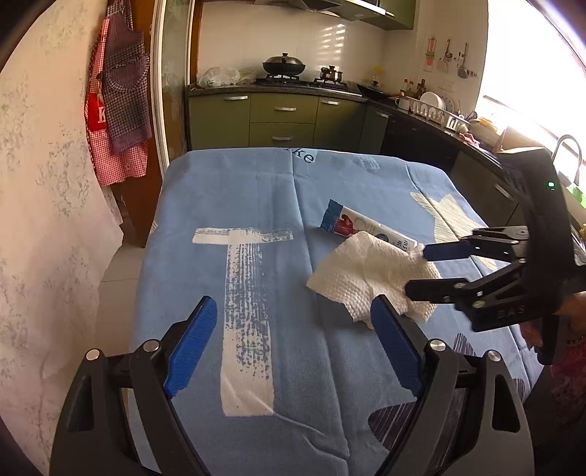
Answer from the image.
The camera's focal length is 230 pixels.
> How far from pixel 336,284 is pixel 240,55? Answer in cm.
My estimate is 194.1 cm.
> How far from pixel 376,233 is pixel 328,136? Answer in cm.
My estimate is 149.0 cm.
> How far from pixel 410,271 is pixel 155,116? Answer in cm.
My estimate is 90.7 cm.
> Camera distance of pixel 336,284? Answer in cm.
Pixel 336,284 sits about 19.5 cm away.
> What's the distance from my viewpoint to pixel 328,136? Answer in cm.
That's 151.5 cm.
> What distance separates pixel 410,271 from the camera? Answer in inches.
Around 7.8 in.
